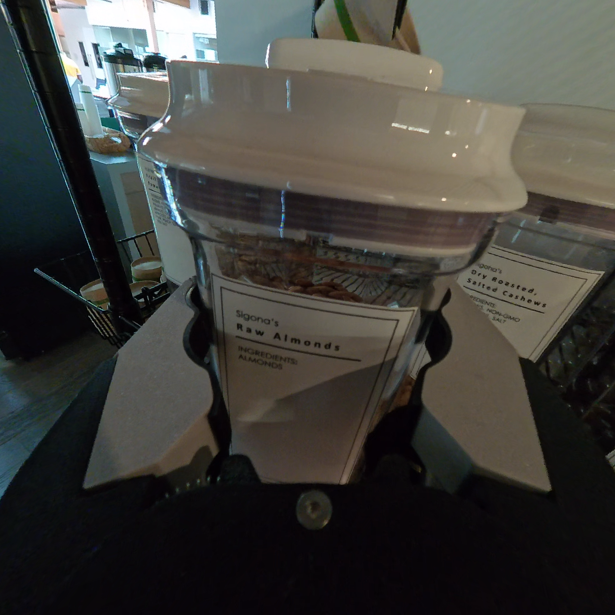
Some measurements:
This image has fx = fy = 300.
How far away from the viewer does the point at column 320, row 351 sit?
9.6 cm
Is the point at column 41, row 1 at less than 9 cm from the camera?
no
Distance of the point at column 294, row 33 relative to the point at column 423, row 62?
59.7 cm
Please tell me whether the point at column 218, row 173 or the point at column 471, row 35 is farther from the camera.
the point at column 471, row 35
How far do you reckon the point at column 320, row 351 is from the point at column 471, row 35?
57.6 cm
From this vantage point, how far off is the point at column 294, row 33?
52.4 cm
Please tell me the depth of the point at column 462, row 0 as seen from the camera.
41.0 cm
